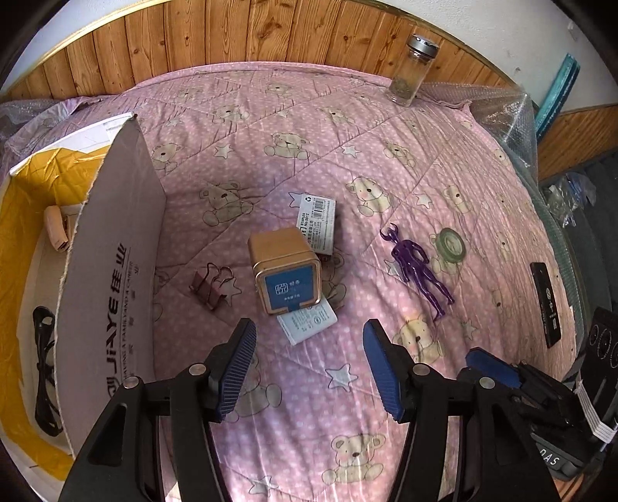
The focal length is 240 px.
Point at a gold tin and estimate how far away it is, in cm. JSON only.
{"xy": [282, 253], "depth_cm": 16.9}
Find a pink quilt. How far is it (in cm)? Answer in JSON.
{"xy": [241, 138], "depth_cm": 28.9}
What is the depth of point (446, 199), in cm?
31.7
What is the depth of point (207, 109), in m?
0.311
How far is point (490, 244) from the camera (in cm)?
29.8
